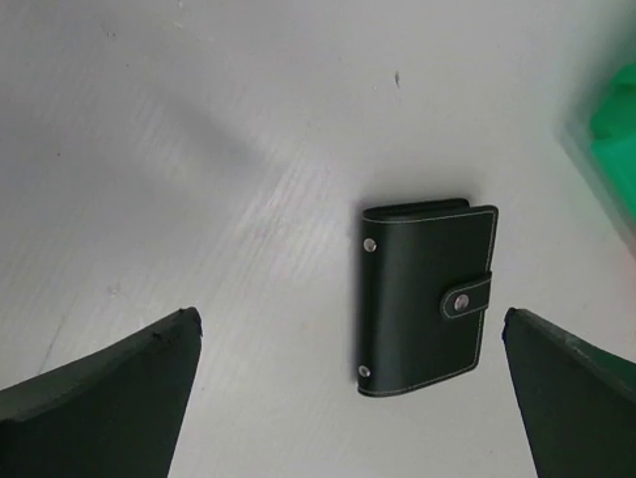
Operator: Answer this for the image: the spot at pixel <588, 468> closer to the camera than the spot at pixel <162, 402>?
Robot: Yes
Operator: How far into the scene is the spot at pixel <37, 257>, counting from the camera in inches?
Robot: 8.4
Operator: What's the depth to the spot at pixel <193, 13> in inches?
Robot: 8.3
